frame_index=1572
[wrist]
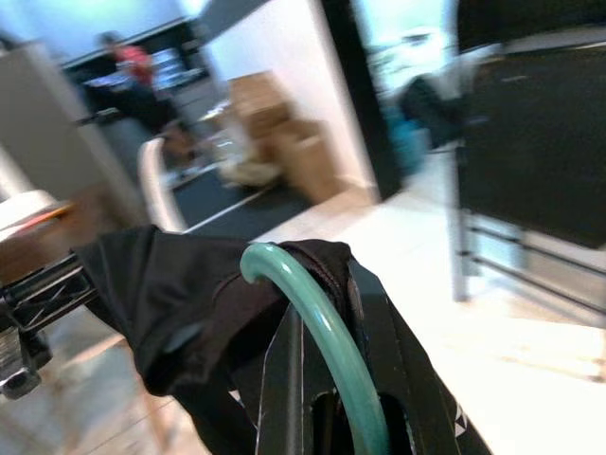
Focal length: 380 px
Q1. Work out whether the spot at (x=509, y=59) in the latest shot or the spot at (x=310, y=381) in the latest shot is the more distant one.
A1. The spot at (x=509, y=59) in the latest shot.

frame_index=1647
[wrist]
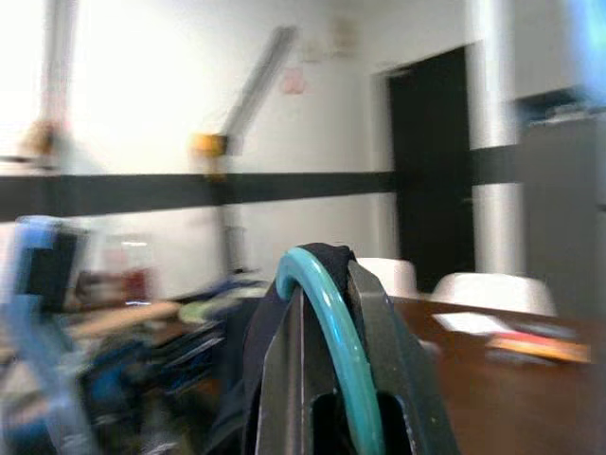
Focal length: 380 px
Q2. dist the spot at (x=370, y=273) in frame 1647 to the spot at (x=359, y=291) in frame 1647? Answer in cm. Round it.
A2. 1 cm.

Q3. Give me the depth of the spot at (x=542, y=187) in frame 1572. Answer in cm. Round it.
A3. 82 cm.

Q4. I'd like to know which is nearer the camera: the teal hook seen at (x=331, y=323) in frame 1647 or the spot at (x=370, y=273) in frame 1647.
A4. The teal hook seen at (x=331, y=323) in frame 1647.

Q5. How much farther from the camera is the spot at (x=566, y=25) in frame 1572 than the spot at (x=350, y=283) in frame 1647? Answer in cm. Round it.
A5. 68 cm.

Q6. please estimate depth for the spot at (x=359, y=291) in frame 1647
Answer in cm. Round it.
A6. 9 cm.

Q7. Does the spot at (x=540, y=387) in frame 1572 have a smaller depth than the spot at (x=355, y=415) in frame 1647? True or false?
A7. False.

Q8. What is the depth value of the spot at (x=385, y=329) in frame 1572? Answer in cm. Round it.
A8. 8 cm.

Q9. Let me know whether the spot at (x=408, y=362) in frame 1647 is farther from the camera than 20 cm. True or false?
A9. False.

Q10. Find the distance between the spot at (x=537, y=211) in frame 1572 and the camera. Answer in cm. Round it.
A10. 84 cm.

